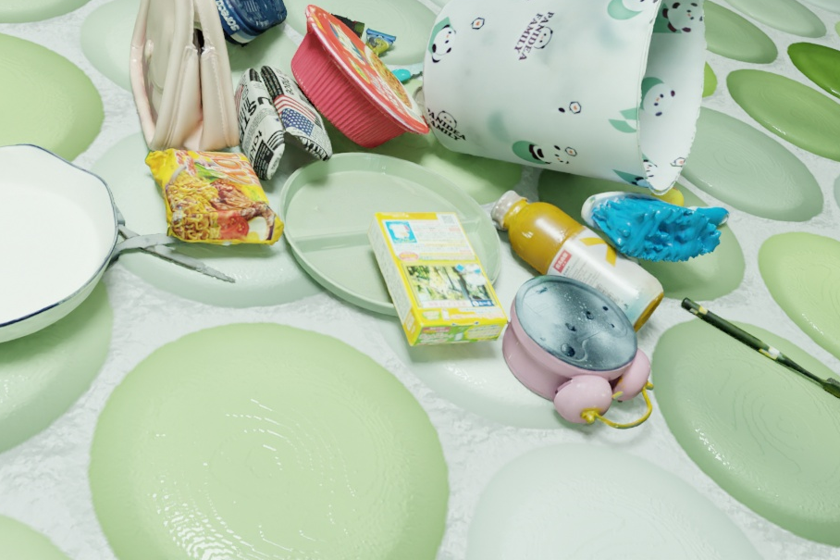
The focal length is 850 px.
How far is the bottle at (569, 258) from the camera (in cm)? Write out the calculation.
Edge pixels: (493, 203), (654, 310)
Real size parallel to the image plane: about 19.6 cm
Size in pixels = sqrt((654 - 493)^2 + (310 - 203)^2) = 193 px
Distance = focal length * real size / size in pixels = 850 * 19.6 / 193 = 86.3 cm
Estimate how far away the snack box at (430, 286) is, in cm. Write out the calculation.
Edge pixels: (411, 212), (463, 342)
Real size parallel to the image plane: about 12.7 cm
Size in pixels = sqrt((463 - 411)^2 + (342 - 212)^2) = 140 px
Distance = focal length * real size / size in pixels = 850 * 12.7 / 140 = 77.1 cm
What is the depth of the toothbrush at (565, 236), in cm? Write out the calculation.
Edge pixels: (494, 207), (639, 267)
Real size parallel to the image plane: about 17.2 cm
Size in pixels = sqrt((639 - 494)^2 + (267 - 207)^2) = 157 px
Distance = focal length * real size / size in pixels = 850 * 17.2 / 157 = 93.1 cm
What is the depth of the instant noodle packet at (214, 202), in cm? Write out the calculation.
Edge pixels: (147, 155), (281, 234)
Real size parallel to the image plane: about 14.6 cm
Size in pixels = sqrt((281 - 147)^2 + (234 - 155)^2) = 156 px
Distance = focal length * real size / size in pixels = 850 * 14.6 / 156 = 79.6 cm
